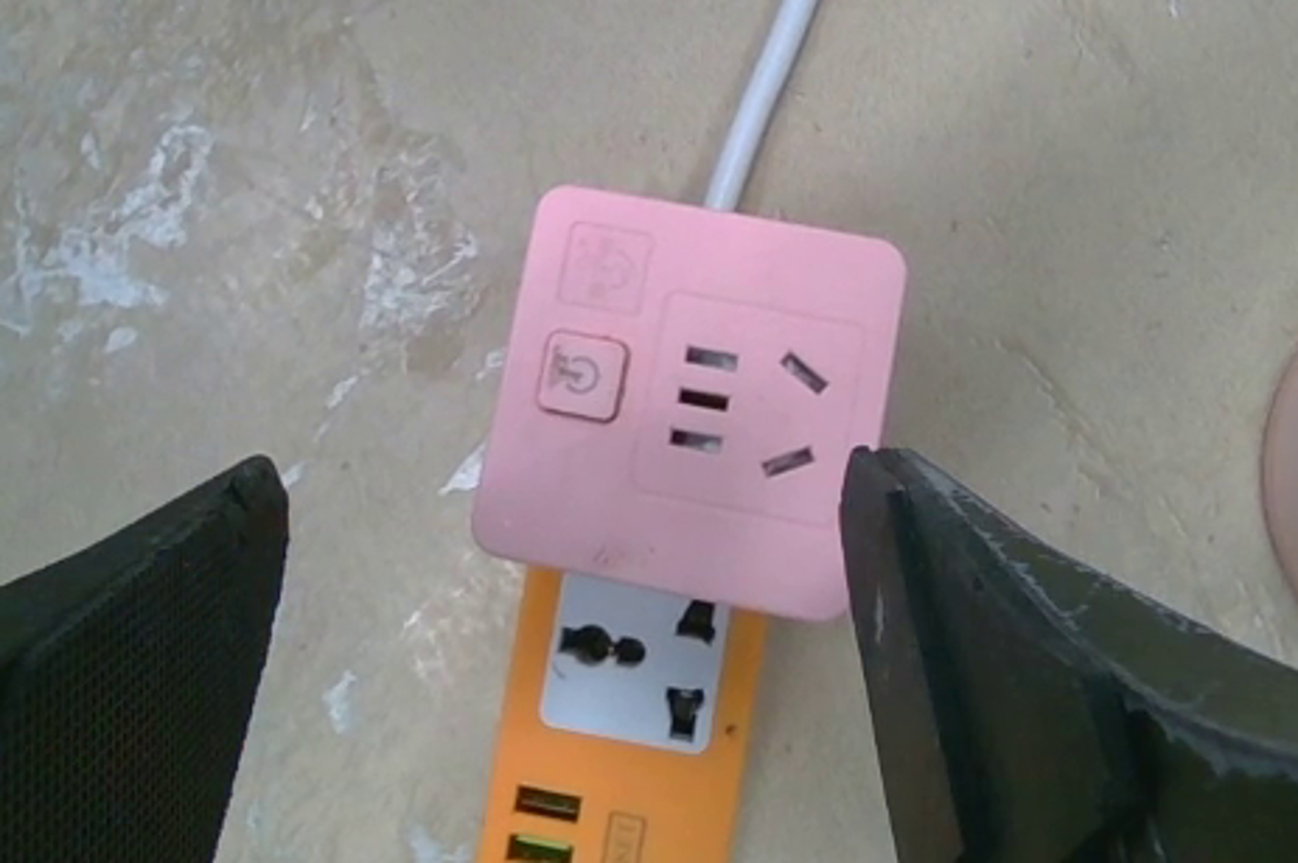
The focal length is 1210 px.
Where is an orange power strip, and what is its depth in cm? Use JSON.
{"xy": [606, 836], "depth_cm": 23.2}
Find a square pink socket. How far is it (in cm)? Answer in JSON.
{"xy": [705, 320], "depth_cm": 18.4}
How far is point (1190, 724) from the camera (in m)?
0.069
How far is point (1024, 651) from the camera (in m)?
0.089
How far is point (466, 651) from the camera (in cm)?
26.9
